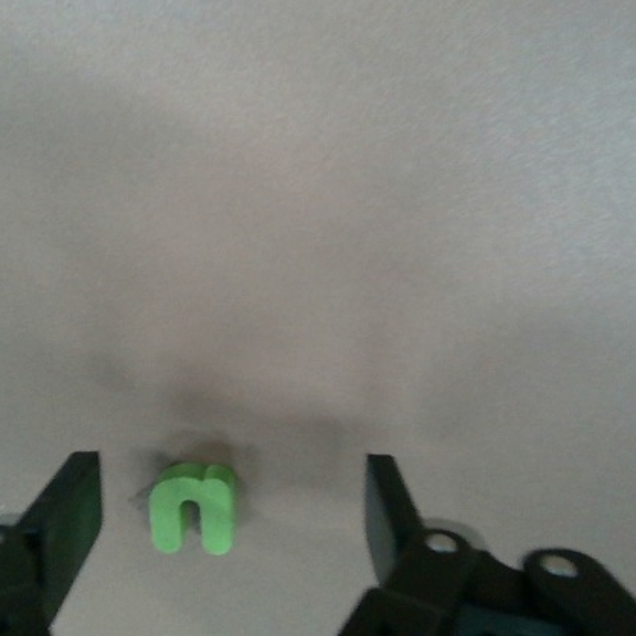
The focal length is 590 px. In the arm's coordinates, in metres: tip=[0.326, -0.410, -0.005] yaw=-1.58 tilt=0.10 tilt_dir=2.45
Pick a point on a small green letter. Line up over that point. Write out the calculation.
Small green letter: pixel (208, 487)
Spot straight below the gripper: (231, 500)
Error right in the picture ≈ -0.006 m
Error up in the picture ≈ 0.006 m
Picture right, in the arm's axes = (cos(yaw), sin(yaw)) = (cos(-1.58), sin(-1.58)) = (-0.009, -1.000)
Picture up, in the arm's axes = (-sin(yaw), cos(yaw)) = (1.000, -0.009)
Move = error right · picture right + error up · picture up = -0.006 · (-0.009, -1.000) + 0.006 · (1.000, -0.009) = (0.006, 0.006) m
Target = tip + move = (0.326, -0.410) + (0.006, 0.006) = (0.332, -0.404) m
Distance to move = √(0.006² + 0.006²) = 0.008 m
Lined up to begin with (within 0.02 m)? 0.008 < 0.02, so yes
